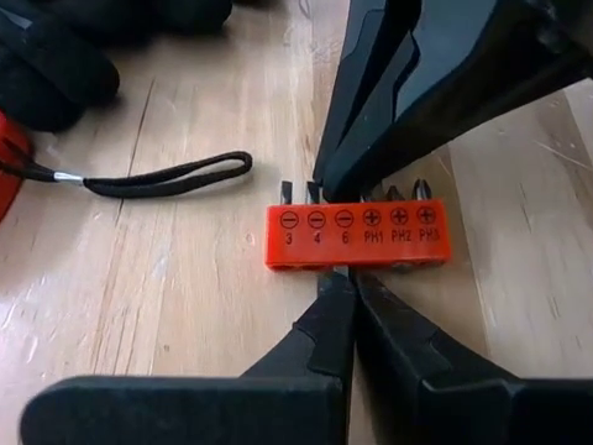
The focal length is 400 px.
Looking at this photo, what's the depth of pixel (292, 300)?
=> 11.1 cm.
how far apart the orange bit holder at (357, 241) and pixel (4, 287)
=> 10.4 cm.
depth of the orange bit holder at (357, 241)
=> 10.6 cm.
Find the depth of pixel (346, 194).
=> 11.7 cm.
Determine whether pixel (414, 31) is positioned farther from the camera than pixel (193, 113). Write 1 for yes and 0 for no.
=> 0
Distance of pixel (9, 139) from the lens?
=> 13.0 cm.
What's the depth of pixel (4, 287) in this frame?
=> 12.0 cm.
